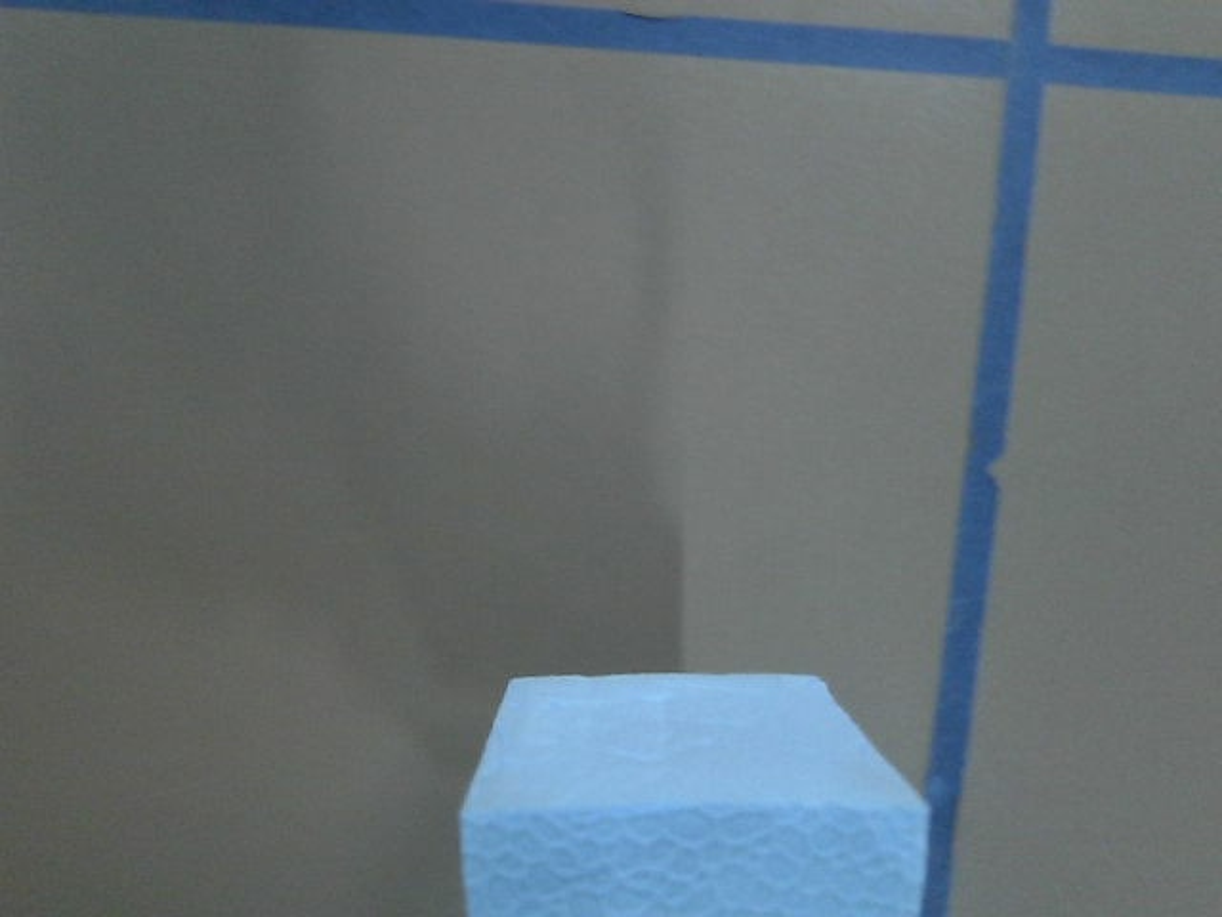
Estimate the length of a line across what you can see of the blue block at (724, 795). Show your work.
Actual size ≈ 6.5 cm
Edges: (468, 795), (917, 795)
Size in the image = 917 − 468 = 449 px
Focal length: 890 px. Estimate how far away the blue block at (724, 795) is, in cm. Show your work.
Depth = focal length × actual size ÷ size in the image = 890 × 6.5 ÷ 449 = 12.9 cm
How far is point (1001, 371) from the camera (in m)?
0.228
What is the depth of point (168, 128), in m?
0.221
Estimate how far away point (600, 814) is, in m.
0.126
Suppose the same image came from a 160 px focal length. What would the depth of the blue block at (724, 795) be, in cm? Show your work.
Depth = focal length × actual size ÷ size in the image = 160 × 6.5 ÷ 449 = 2.3 cm
